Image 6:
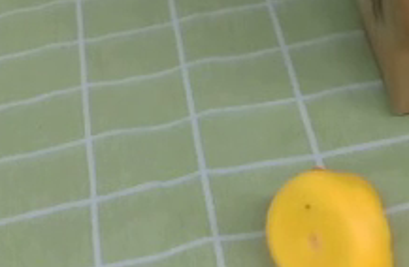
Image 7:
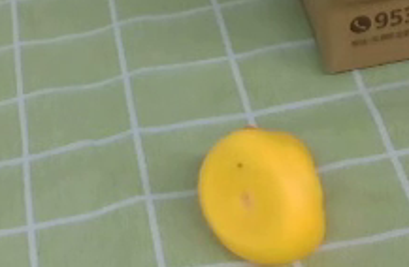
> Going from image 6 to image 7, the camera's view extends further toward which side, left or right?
right
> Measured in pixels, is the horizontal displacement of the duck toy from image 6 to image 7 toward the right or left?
left
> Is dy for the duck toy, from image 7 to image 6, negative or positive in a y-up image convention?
negative
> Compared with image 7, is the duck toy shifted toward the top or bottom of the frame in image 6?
bottom
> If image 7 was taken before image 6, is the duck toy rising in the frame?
no
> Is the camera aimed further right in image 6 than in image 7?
no
